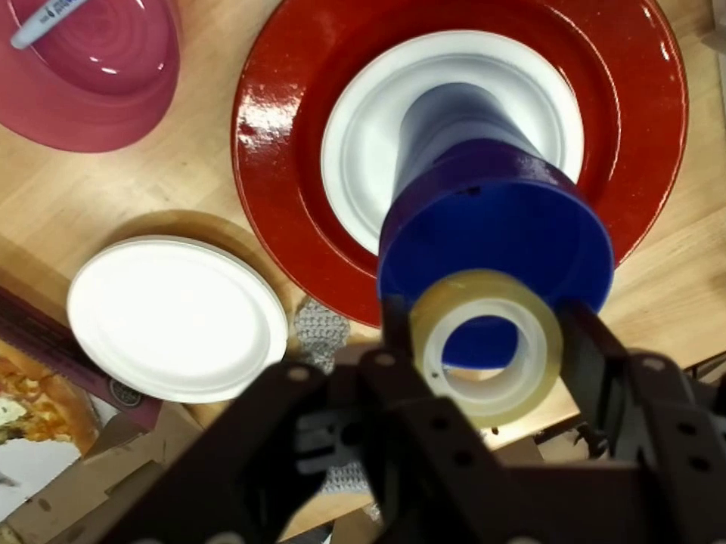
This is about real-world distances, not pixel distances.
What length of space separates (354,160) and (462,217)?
10.1cm

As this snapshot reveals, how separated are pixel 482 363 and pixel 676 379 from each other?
0.12m

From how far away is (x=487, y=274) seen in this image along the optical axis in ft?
0.51

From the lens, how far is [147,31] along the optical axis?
11.85 inches

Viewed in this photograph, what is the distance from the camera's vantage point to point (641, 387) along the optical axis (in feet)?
0.37

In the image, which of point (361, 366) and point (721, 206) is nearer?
point (361, 366)

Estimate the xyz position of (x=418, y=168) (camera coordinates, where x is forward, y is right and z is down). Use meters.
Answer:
(0.226, 0.023, -0.042)

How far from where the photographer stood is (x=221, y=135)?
1.113 ft

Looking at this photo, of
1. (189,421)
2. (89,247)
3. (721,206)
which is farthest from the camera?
(189,421)

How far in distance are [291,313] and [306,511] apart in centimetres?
25.5

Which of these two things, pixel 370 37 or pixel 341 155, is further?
pixel 341 155

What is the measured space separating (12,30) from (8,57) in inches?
0.55

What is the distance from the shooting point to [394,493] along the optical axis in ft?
0.34

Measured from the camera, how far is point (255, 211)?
340mm

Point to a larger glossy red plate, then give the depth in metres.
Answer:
[281,189], 0.335 metres

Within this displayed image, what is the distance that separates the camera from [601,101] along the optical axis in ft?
0.99

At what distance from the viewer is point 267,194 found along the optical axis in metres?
0.34

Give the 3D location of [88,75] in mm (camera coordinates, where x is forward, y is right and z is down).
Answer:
(316, -153, -110)
